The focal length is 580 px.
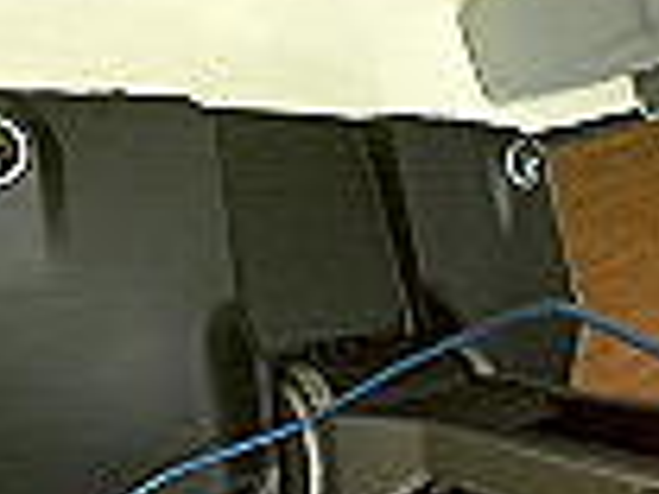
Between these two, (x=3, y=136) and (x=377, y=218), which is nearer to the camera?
(x=3, y=136)

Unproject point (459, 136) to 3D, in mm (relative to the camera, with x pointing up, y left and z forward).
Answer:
(127, -149, 651)

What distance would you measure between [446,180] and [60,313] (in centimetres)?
39.8

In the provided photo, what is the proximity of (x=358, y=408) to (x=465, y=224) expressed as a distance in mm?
301

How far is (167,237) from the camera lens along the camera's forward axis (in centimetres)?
47.5

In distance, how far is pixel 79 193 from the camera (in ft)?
1.49

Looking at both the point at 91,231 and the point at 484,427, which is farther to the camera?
the point at 91,231

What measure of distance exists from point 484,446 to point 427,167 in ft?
1.21

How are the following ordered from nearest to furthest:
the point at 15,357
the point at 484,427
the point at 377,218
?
the point at 484,427
the point at 15,357
the point at 377,218

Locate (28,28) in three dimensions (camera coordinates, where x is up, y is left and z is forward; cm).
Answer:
(25.6, 35.0, 69.6)

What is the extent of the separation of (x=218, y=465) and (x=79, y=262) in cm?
18.7

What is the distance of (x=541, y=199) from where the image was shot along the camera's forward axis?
694mm

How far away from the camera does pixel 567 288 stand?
2.229ft

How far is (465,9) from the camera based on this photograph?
955mm

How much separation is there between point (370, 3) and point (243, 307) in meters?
0.58

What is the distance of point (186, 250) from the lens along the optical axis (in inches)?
18.80

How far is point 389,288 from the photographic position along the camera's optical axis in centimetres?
59.4

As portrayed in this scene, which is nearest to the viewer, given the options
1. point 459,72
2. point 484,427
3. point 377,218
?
point 484,427

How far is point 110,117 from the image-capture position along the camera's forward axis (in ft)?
1.56

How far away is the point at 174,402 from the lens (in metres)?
0.44

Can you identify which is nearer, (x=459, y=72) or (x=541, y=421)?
(x=541, y=421)

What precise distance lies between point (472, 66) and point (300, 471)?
77.3 centimetres

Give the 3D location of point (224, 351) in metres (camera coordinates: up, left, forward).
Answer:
(-0.084, 0.083, 0.465)
